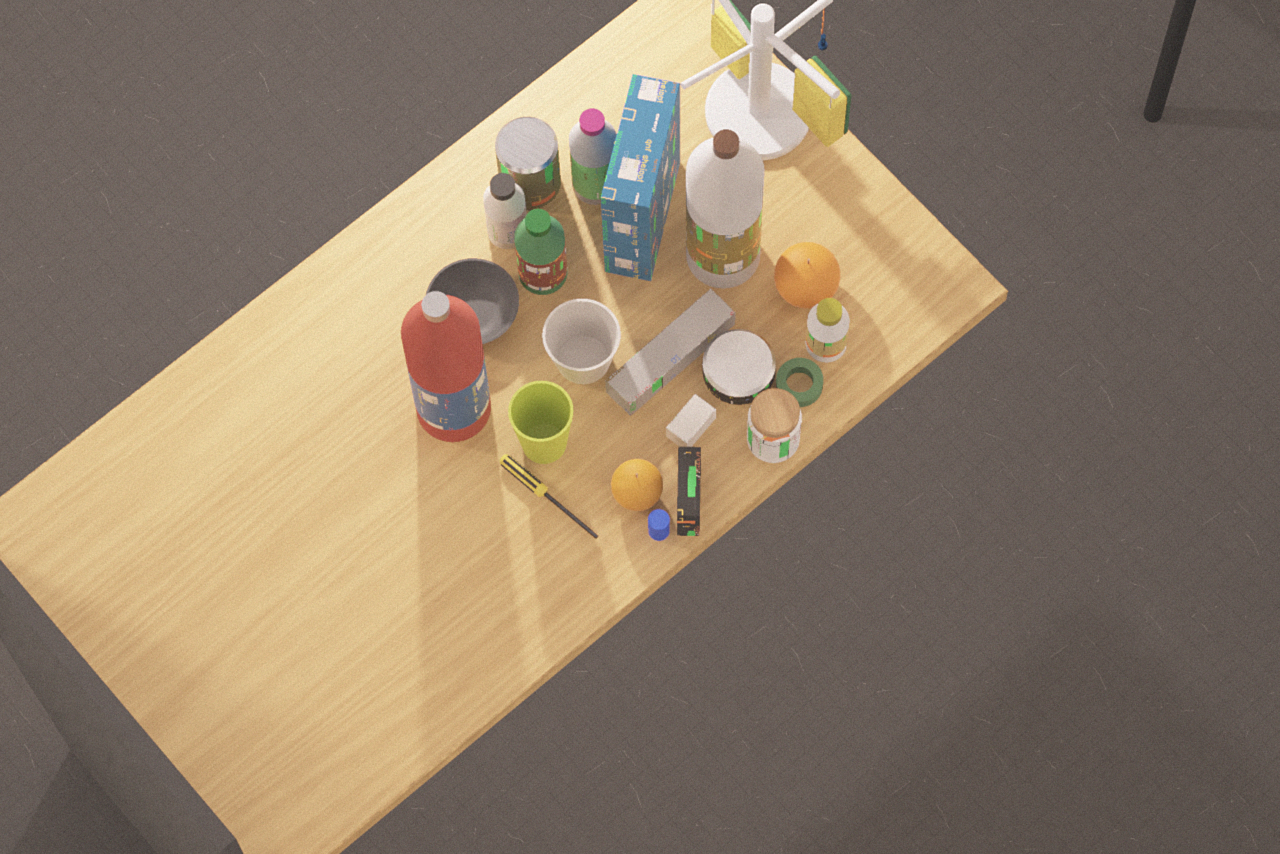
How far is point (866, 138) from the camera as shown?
5.12m

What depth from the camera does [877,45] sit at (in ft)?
16.99

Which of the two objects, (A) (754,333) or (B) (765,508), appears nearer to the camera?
(A) (754,333)

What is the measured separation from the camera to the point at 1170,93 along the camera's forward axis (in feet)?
16.87

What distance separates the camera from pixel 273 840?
3.80 m

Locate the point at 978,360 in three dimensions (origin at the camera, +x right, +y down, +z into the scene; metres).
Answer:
(0.496, -0.097, 4.994)

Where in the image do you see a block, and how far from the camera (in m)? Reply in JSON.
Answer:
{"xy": [691, 422], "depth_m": 3.941}

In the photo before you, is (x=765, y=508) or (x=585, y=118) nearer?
(x=585, y=118)

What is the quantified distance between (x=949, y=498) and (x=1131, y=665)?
35.4cm

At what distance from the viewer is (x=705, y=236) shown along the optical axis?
3907mm

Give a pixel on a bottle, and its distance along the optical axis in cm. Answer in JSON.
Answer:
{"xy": [446, 367], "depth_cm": 375.2}

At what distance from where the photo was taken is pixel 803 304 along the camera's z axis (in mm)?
3983

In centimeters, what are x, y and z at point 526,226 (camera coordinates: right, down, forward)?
(-13.0, -22.9, 390.1)

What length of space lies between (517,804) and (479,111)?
42.37 inches

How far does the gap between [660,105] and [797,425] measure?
15.62 inches

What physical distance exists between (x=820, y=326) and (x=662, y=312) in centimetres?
20.8

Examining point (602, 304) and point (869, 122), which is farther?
point (869, 122)

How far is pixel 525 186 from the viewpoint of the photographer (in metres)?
4.01

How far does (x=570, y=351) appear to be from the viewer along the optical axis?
400.3cm
